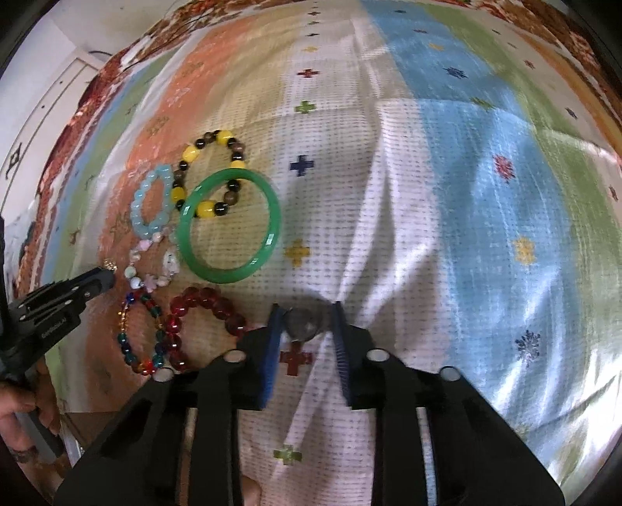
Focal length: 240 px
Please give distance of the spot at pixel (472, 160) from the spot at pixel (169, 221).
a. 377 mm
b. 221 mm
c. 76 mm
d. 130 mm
b. 221 mm
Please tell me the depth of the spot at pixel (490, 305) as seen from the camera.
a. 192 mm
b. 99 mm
b. 99 mm
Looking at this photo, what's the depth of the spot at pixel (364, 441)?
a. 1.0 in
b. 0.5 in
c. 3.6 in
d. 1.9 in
c. 3.6 in
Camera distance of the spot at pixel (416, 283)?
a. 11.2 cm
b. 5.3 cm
a. 11.2 cm
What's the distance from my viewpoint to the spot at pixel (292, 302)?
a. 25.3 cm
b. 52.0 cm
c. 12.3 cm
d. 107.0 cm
c. 12.3 cm
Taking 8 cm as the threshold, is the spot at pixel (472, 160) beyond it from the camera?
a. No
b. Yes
b. Yes
